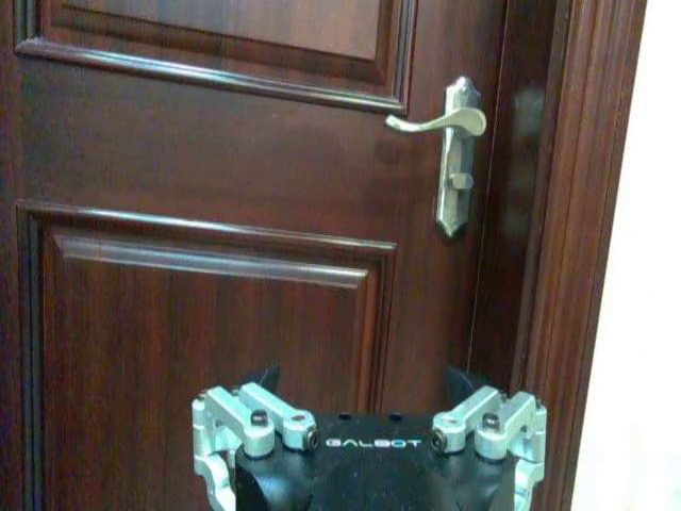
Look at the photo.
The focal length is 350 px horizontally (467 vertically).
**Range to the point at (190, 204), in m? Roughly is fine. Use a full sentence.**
The photo places the point at (190, 204) at a depth of 0.41 m.

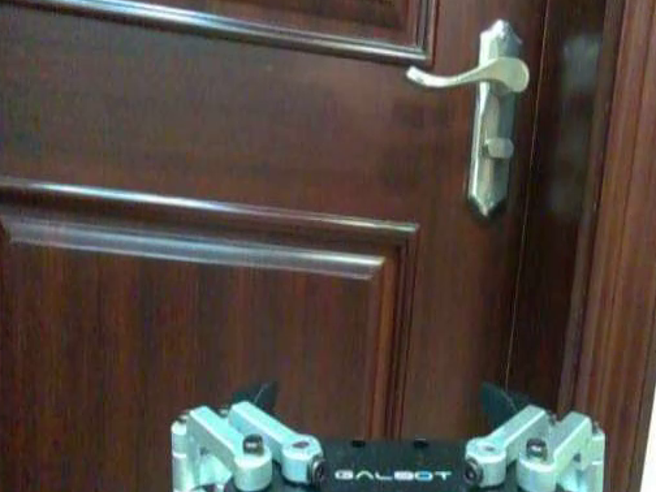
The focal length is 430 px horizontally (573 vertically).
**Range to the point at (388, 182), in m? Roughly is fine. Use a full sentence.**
The photo places the point at (388, 182) at a depth of 0.43 m.

